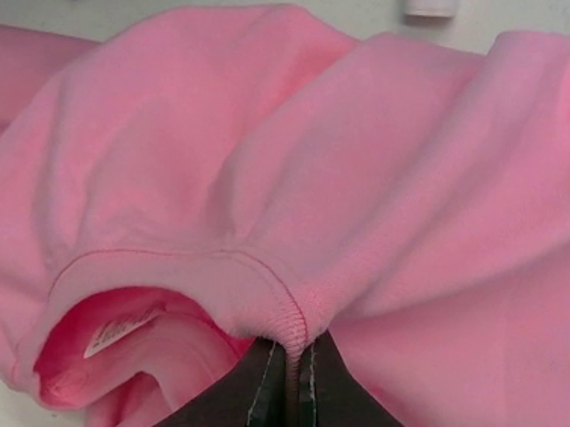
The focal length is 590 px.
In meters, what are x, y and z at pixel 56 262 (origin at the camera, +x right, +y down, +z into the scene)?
(-0.084, 0.019, 0.223)

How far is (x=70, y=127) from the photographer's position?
0.738 feet

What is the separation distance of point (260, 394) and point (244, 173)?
11.5 centimetres

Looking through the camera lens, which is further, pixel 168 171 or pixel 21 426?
pixel 21 426

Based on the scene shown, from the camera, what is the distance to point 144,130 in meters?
0.223

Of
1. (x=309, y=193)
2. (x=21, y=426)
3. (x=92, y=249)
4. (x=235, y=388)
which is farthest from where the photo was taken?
(x=21, y=426)

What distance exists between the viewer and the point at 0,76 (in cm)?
36.1

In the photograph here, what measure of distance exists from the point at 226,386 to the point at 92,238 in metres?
0.132

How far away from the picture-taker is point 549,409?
0.216m

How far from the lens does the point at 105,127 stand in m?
0.225

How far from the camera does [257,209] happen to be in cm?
19.3

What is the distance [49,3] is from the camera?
1.287 feet

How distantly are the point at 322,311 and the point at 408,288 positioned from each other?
31mm

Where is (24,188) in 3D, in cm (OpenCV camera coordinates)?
(-9.9, -0.9, 23.3)

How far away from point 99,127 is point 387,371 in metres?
0.136

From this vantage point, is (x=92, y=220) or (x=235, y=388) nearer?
(x=235, y=388)

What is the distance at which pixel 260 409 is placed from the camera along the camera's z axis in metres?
0.087

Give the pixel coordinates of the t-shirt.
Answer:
(366, 156)
